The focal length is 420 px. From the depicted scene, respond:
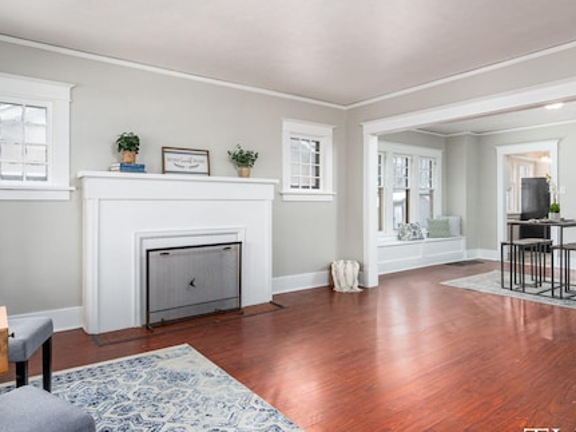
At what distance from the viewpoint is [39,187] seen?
13.0ft

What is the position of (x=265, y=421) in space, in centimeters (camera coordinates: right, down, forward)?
(-12, 113, 240)

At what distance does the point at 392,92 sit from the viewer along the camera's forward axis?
5317 mm

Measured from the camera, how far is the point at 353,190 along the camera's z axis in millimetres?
6067

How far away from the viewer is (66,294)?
4.16 meters

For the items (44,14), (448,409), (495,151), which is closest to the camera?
(448,409)

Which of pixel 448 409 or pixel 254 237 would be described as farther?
pixel 254 237

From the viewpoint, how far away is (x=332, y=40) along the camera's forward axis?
3653 millimetres

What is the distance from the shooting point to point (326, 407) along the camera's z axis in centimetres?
256

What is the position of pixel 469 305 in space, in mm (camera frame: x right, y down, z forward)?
(2095, 1024, 4785)

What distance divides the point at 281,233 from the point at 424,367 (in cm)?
285

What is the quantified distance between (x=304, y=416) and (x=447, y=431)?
0.78m

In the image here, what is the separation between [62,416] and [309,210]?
4.51 m

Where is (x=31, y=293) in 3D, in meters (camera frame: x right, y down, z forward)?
(-2.30, 0.69, 4.00)

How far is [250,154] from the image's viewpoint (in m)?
5.04

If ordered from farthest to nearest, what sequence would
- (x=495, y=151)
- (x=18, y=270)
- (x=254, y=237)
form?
1. (x=495, y=151)
2. (x=254, y=237)
3. (x=18, y=270)

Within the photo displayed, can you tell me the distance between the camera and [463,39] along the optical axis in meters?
3.53

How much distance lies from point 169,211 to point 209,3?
6.92 feet

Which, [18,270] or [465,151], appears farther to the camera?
[465,151]

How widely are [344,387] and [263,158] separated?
127 inches

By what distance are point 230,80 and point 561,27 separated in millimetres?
3378

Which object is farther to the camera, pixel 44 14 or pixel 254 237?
pixel 254 237

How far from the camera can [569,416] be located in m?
2.36
